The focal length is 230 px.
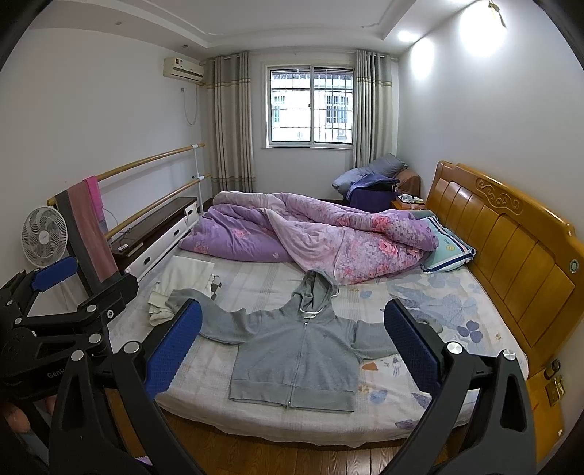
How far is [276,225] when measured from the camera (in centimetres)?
141.0

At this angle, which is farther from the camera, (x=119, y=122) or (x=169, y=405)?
(x=119, y=122)

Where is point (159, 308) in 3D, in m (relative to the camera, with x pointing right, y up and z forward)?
(-0.588, -0.319, 0.812)

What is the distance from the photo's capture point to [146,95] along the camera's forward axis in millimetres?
1834

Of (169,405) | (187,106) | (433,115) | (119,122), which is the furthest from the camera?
(187,106)

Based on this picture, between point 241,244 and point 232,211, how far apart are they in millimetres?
454

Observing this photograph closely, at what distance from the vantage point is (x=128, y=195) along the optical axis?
1945 millimetres

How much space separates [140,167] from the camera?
6.812ft

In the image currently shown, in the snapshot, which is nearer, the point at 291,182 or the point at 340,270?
the point at 340,270

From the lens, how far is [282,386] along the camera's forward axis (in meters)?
0.633

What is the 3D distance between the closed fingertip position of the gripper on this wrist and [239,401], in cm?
70.0

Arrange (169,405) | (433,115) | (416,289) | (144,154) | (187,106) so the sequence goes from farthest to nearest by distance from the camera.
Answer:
(187,106) > (144,154) > (433,115) > (416,289) > (169,405)

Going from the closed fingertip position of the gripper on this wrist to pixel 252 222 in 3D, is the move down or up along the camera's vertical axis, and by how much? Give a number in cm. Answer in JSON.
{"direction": "up", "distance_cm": 12.8}

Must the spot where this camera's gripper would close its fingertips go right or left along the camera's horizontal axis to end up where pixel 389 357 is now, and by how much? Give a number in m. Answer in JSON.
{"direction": "right", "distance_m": 0.361}

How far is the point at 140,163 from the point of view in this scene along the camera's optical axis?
173.2 cm

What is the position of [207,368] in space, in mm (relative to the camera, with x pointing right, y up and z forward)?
(-325, -494, 683)

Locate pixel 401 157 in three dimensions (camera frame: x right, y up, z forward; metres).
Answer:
(1.599, 1.164, 2.956)

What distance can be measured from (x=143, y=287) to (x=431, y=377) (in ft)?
4.506

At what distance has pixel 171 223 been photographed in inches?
90.68

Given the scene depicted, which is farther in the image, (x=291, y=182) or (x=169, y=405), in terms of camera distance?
(x=291, y=182)

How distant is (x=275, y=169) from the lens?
3.539 m

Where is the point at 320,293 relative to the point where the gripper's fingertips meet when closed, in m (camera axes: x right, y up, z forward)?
(0.123, -0.242, 0.915)

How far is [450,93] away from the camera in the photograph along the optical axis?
1374 millimetres

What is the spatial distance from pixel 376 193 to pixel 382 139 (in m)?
1.277

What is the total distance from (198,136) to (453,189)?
368.3 centimetres

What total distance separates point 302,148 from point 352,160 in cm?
79.8

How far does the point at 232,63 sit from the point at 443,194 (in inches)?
137.50
